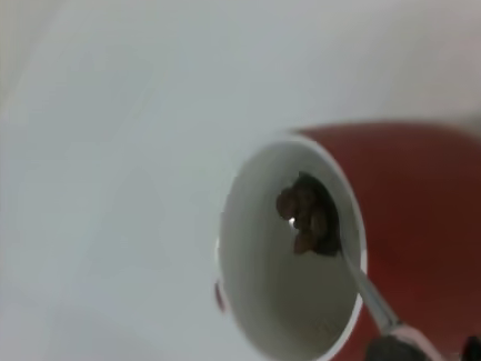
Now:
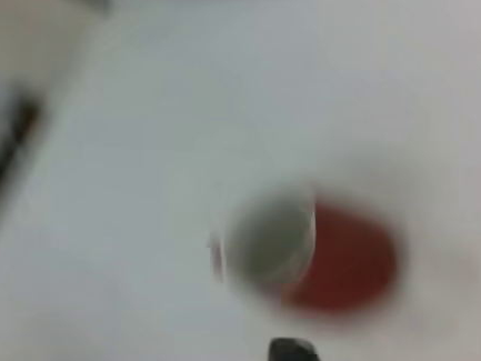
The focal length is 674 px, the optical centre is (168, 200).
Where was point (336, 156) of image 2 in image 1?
[378, 106]
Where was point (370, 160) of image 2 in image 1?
[437, 92]
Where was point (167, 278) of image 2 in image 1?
[215, 360]
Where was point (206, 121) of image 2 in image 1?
[186, 126]
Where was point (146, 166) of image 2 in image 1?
[140, 211]
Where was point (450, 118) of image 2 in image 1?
out of view
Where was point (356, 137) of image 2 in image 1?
[398, 64]
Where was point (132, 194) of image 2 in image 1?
[138, 254]
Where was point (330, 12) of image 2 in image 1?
out of view
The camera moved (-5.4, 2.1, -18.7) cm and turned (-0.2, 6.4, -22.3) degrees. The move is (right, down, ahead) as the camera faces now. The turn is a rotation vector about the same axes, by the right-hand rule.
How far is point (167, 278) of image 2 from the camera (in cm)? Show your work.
Match in image 1: (215, 360)
Lens distortion: small
Corrected for the turn = (215, 360) rotated by (0.2, -6.4, 22.3) degrees = (78, 350)
Parallax in x = 78 − 167 = -89 px
Pixels from centre = 78 − 168 = -90 px
Depth = (focal length × move right − pixels from centre × move ahead) ÷ parallax = (674 × (-5.4) − (-90) × (-18.7)) ÷ (-89) = (-3639.6 − 1683) ÷ (-89) = -5322.6 ÷ (-89) = 59.8 cm
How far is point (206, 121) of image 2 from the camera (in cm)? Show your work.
Match in image 1: (186, 126)
Lens distortion: small
Corrected for the turn = (186, 126) rotated by (0.2, -6.4, 22.3) degrees = (140, 122)
Parallax in x = 140 − 206 = -66 px
Pixels from centre = 140 − 168 = -28 px
Depth = (focal length × move right − pixels from centre × move ahead) ÷ parallax = (674 × (-5.4) − (-28) × (-18.7)) ÷ (-66) = (-3639.6 − 523.6) ÷ (-66) = -4163.2 ÷ (-66) = 63.1 cm
